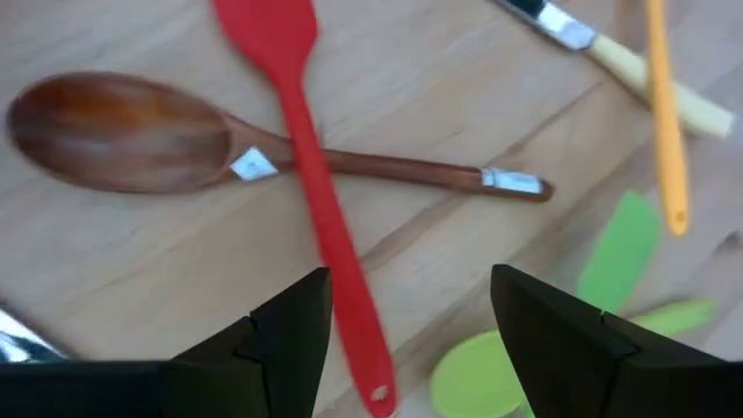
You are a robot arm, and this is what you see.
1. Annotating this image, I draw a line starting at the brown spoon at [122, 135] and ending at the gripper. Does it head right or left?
right
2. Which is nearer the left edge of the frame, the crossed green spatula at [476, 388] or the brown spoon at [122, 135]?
the brown spoon
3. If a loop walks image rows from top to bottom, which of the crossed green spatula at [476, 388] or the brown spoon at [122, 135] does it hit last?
the crossed green spatula
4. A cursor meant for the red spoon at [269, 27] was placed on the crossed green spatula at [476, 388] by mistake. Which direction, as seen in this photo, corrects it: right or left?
left
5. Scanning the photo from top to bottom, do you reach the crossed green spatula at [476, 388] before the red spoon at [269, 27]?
no
